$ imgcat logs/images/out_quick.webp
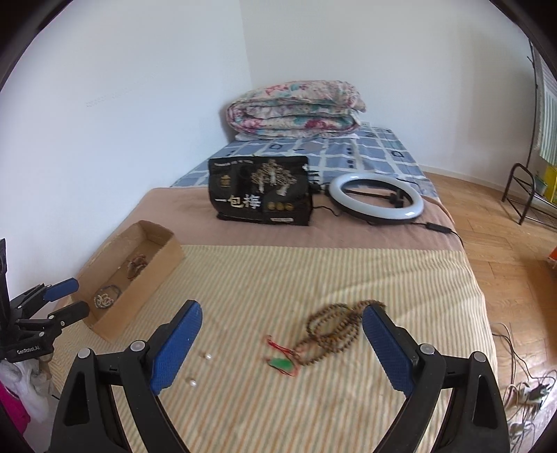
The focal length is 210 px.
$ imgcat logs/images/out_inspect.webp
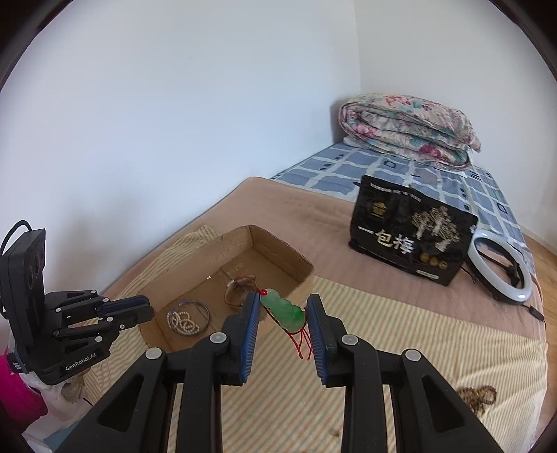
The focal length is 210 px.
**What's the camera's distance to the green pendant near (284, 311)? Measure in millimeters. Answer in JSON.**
{"answer_mm": 119}

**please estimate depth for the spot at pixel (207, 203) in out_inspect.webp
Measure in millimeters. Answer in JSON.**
{"answer_mm": 587}

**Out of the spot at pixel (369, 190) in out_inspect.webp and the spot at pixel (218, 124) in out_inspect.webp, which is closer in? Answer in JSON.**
{"answer": "spot at pixel (369, 190) in out_inspect.webp"}

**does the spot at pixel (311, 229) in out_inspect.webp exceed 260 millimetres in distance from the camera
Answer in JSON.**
{"answer": true}

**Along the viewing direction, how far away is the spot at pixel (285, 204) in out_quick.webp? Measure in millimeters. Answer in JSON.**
{"answer_mm": 438}

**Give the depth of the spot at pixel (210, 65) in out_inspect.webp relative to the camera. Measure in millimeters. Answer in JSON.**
{"answer_mm": 395}

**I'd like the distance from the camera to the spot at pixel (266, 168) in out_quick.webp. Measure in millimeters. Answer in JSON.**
{"answer_mm": 422}

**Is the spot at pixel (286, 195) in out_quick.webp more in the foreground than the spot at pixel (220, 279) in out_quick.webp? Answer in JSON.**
{"answer": false}

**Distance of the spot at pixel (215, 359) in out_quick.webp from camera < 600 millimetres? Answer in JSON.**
{"answer": true}

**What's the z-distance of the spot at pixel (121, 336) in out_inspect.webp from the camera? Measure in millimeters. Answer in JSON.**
{"answer_mm": 291}

